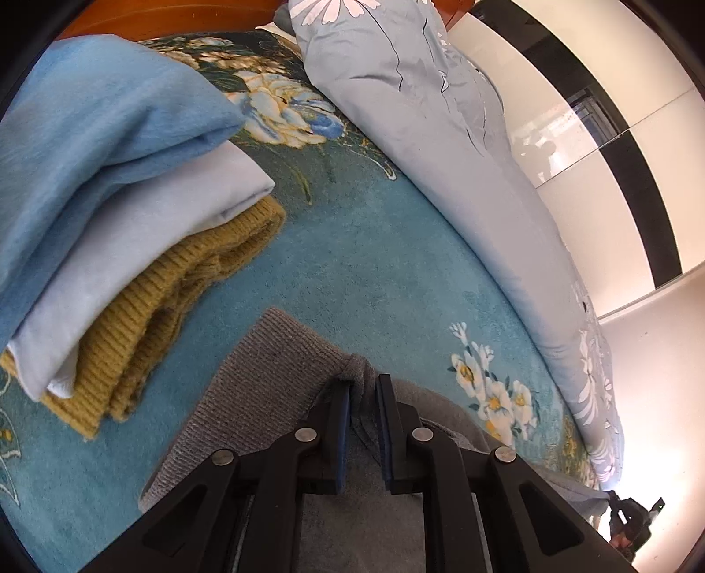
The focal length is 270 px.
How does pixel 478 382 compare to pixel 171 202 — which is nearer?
pixel 171 202

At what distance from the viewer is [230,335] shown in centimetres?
15.6

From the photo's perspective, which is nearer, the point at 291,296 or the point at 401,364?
the point at 291,296

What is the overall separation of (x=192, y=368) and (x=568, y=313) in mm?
629

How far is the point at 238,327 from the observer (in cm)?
16.1

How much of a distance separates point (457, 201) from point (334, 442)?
37.2cm

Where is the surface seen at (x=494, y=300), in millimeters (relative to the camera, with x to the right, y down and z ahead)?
(206, -16, 371)

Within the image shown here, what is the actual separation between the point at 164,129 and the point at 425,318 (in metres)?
0.258

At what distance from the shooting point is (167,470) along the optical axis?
91mm

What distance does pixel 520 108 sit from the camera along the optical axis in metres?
0.946

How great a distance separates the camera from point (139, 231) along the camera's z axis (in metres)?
0.079

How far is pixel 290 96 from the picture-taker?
0.291m

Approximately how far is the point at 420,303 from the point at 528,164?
4.853ft

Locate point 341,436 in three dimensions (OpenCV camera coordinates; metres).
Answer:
(-0.005, 0.040, 0.080)

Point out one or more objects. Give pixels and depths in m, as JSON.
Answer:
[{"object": "teal flowered blanket", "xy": [375, 273], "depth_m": 0.249}, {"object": "grey knit garment", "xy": [260, 396], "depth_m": 0.122}]

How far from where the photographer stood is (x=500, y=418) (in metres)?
0.287

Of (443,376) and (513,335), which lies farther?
(513,335)

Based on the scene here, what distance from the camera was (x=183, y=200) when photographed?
95 mm
